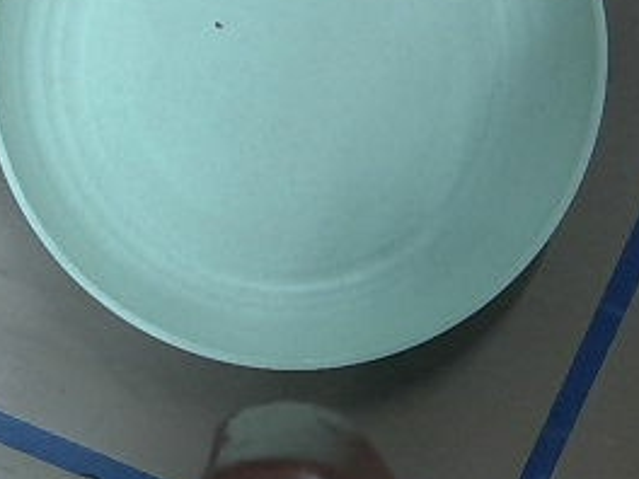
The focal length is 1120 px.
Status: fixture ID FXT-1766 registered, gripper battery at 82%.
1. Could you tell me how far apart the surface at (478, 475) and the plate at (296, 54) really are in centimeters?
The real-world distance between the surface at (478, 475) and the plate at (296, 54) is approximately 15.9 cm.
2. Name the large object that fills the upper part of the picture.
a pale green plate
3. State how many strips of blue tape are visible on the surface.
There are two strips of blue tape.
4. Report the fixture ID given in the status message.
FXT-1766
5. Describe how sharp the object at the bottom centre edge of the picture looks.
blurry and out of focus
